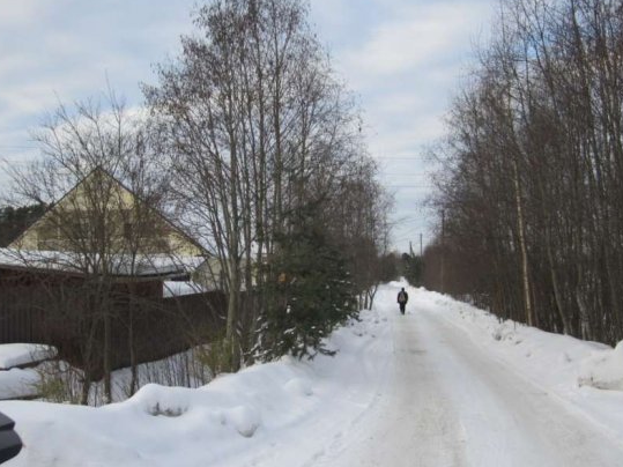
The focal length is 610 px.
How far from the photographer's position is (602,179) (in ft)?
44.3

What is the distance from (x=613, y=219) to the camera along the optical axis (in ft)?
42.6

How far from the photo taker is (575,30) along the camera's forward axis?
13892 millimetres

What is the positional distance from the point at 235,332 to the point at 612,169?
9359 mm

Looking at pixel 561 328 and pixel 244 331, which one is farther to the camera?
pixel 561 328

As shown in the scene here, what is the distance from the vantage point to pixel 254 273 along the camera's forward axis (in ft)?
45.7

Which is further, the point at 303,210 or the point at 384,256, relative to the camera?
the point at 384,256

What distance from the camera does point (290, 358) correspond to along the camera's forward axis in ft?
38.5

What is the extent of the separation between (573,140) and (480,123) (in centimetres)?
729

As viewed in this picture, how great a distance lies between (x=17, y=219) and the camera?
20.2 m

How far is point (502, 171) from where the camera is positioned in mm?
20138

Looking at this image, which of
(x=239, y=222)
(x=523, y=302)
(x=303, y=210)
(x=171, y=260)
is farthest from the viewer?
(x=523, y=302)

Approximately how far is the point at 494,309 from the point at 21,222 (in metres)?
22.7

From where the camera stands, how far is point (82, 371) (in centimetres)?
1763

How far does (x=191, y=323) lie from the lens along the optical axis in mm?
17303

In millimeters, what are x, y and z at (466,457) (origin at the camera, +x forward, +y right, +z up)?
(6453, 1650, -2384)

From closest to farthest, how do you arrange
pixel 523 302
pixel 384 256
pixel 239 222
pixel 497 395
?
pixel 497 395, pixel 239 222, pixel 523 302, pixel 384 256

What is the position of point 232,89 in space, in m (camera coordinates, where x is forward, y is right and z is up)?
(15.41, -1.99, 3.63)

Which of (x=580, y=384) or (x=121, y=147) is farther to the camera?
(x=121, y=147)

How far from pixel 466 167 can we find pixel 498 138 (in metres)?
4.39

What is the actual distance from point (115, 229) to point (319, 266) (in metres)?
7.91

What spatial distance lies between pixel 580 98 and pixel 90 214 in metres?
13.1

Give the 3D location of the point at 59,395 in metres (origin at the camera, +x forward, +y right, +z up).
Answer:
(13.80, -5.78, -3.72)
